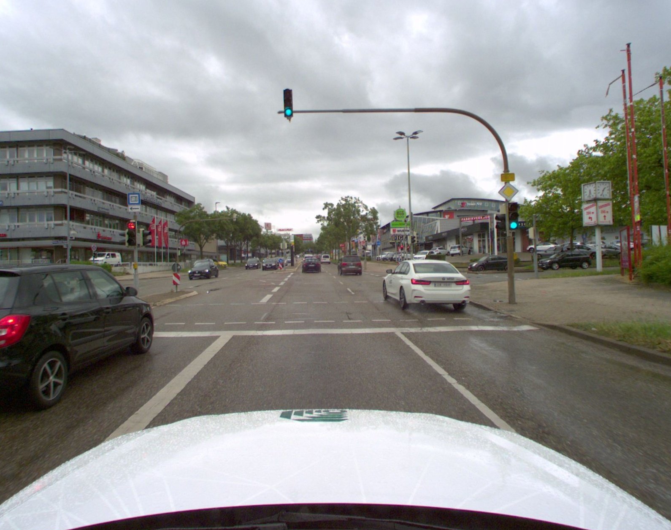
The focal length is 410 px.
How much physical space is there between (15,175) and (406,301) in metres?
55.8

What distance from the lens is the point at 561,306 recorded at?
11331 millimetres

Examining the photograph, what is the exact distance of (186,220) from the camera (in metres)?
56.4

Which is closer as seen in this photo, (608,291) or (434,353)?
(434,353)

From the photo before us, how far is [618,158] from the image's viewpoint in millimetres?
24389

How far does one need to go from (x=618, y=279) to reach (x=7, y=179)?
60993mm

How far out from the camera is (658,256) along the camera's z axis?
49.1ft

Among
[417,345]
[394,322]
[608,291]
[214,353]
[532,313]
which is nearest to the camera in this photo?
[214,353]

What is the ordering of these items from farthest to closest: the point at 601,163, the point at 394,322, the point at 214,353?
the point at 601,163, the point at 394,322, the point at 214,353

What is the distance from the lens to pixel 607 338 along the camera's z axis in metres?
7.47

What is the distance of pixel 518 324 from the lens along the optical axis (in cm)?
928

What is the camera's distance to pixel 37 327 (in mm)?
3820

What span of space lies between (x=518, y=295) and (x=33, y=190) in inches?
2120

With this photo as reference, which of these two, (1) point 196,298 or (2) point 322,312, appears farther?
(1) point 196,298

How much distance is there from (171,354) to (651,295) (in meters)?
12.9

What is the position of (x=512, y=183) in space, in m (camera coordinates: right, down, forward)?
(5.22, -2.42, 12.57)

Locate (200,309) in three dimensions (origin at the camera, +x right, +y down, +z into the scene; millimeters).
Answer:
(-3967, 1264, 11608)

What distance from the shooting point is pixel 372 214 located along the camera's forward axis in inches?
2296

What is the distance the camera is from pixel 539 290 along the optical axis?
15241 mm

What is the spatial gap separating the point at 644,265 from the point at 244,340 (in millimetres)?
14964

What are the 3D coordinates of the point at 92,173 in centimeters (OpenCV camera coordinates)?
(-3312, -1221, 5286)

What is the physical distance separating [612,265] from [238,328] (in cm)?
2443

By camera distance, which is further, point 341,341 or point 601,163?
point 601,163
